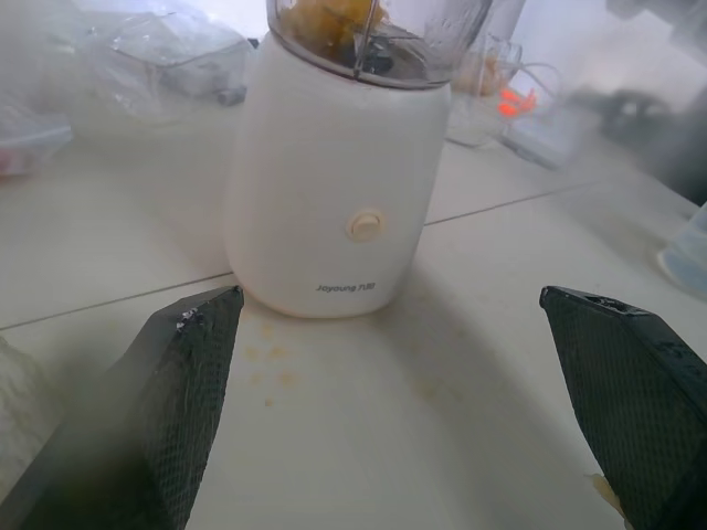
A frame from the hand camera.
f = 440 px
Of the spot at pixel (x=188, y=309) and the spot at pixel (x=544, y=296), the one farther from the camera is the spot at pixel (x=544, y=296).
distance from the spot at pixel (x=129, y=307) to the spot at pixel (x=357, y=104) is roughly 17 cm
For the spot at pixel (x=592, y=378) versus the spot at pixel (x=129, y=307), closer to the camera is the spot at pixel (x=592, y=378).
